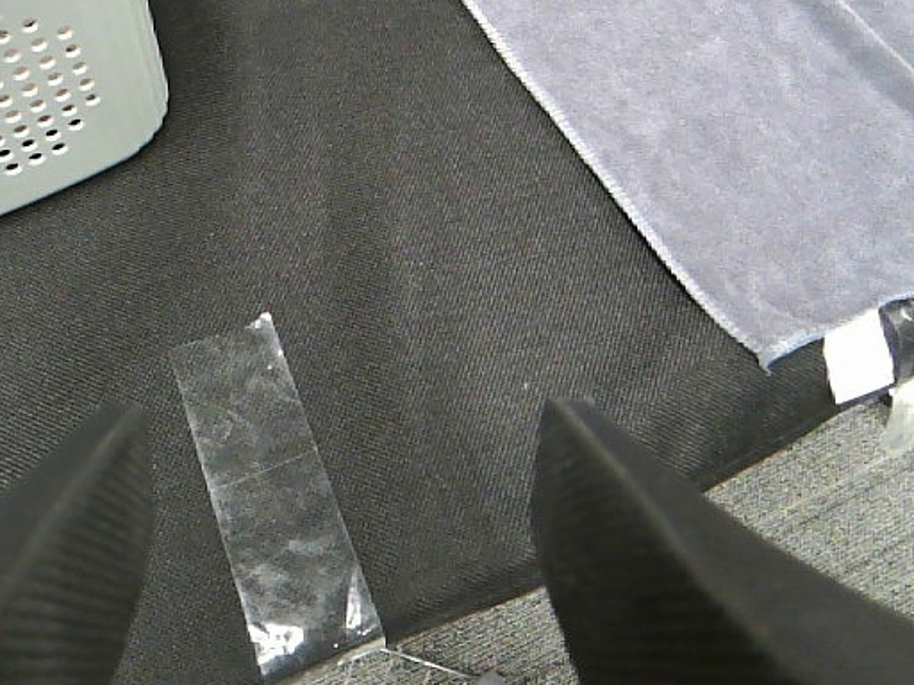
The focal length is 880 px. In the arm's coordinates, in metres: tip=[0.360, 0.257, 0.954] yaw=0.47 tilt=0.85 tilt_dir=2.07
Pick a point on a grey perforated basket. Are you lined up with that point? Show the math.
Grey perforated basket: pixel (15, 90)
Where the gripper would land if it went straight down: (344, 611)
Gap right in the picture ≈ -0.124 m
Gap up in the picture ≈ 0.174 m
Picture right, in the arm's axes = (cos(yaw), sin(yaw)) = (cos(0.47), sin(0.47)) = (0.892, 0.453)
Picture up, in the arm's axes = (-sin(yaw), cos(yaw)) = (-0.453, 0.892)
Move = gap right × picture right + gap up × picture up = -0.124 × (0.892, 0.453) + 0.174 × (-0.453, 0.892) = (-0.189, 0.099) m
Target = tip + move = (0.360, 0.257) + (-0.189, 0.099) = (0.171, 0.356) m
Length of the move = √((-0.189)² + 0.099²) = 0.213 m
Lined up (within 0.02 m)? 0.213 ≥ 0.02, so no
